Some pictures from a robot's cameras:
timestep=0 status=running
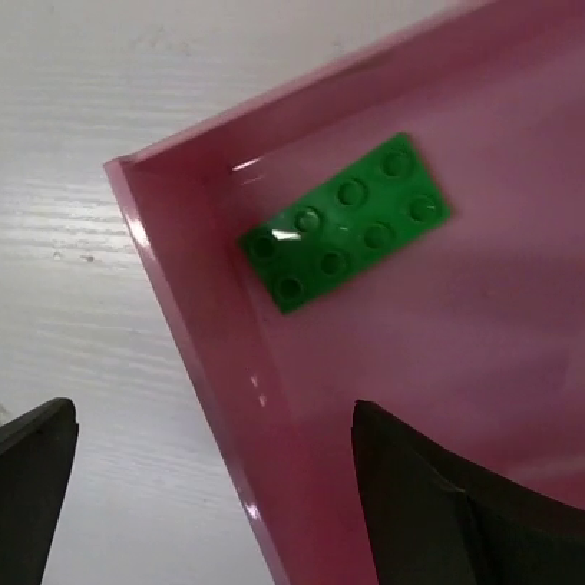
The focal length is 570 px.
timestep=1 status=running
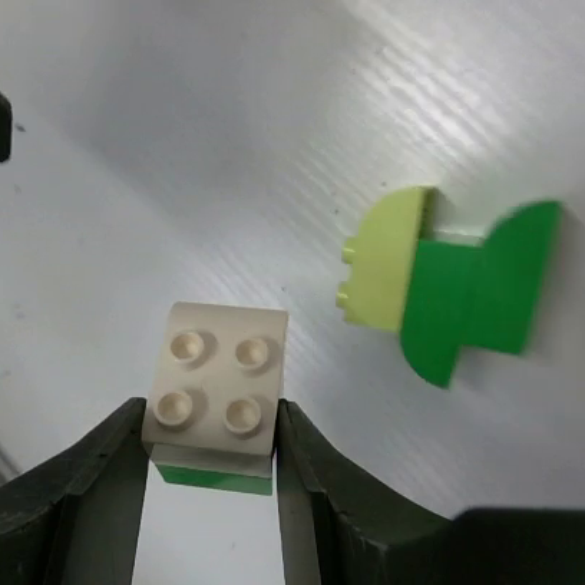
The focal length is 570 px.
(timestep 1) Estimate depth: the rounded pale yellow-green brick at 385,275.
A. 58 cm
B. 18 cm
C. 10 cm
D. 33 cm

B. 18 cm

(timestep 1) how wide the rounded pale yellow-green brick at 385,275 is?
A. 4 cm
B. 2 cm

B. 2 cm

